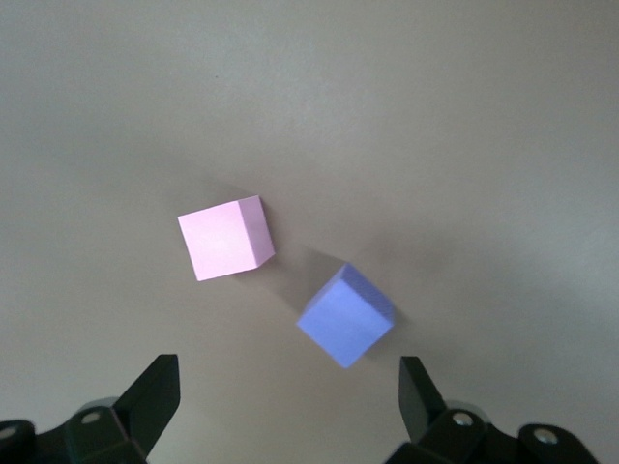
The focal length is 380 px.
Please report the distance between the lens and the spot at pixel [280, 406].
The depth is 16.4in.
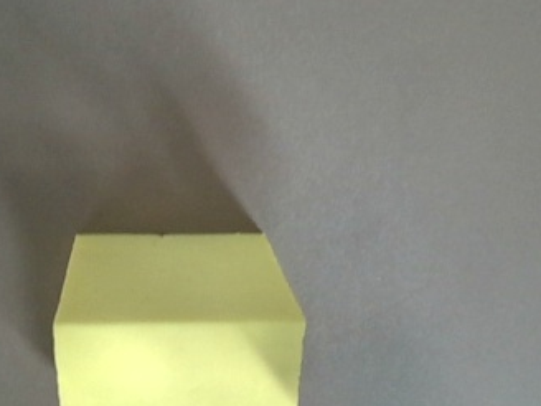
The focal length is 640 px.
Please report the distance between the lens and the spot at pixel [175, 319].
The depth is 6.0in.
